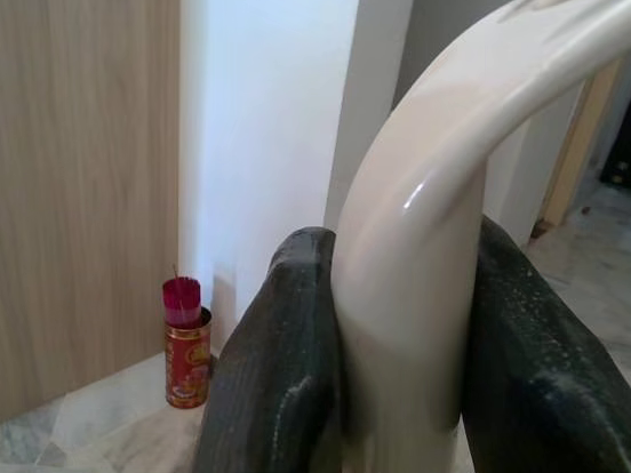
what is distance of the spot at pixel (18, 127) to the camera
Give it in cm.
Roughly 84.2 cm.
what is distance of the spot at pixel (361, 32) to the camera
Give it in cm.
Roughly 74.1 cm.
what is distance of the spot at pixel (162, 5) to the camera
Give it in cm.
Roughly 94.5 cm.
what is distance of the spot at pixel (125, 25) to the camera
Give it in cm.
Roughly 91.3 cm.
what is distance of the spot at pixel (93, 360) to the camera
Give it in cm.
Roughly 110.9 cm.
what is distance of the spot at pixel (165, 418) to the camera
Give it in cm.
Roughly 105.4 cm.
